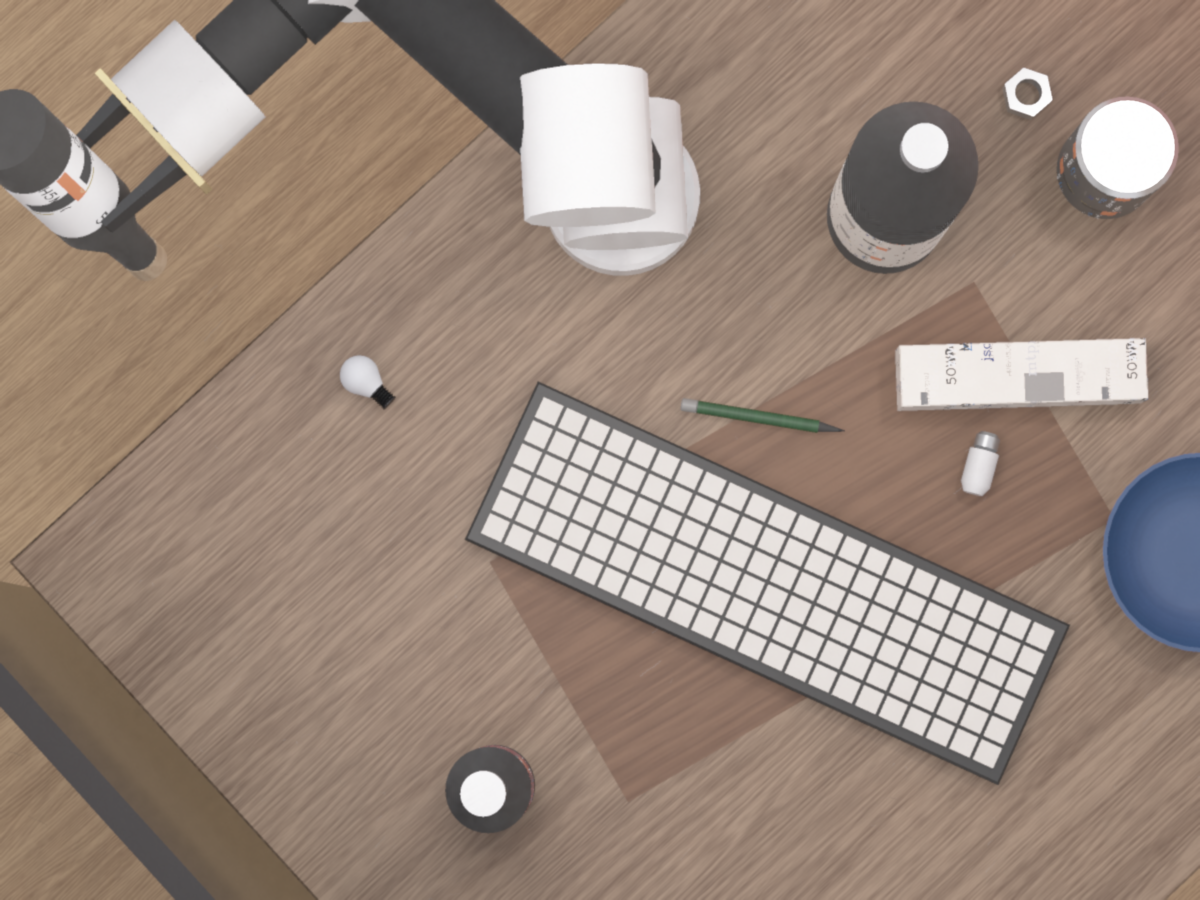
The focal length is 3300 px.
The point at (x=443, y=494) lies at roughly 2.46 metres from the camera.
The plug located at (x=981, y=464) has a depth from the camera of 2.44 metres.
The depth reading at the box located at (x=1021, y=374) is 2.43 metres.
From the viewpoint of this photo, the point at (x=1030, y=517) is 2.46 metres away.
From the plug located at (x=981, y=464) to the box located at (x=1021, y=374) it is 0.07 metres.
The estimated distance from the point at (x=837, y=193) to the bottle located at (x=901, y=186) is 0.16 metres.
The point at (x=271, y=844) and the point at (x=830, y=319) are 0.57 metres apart.
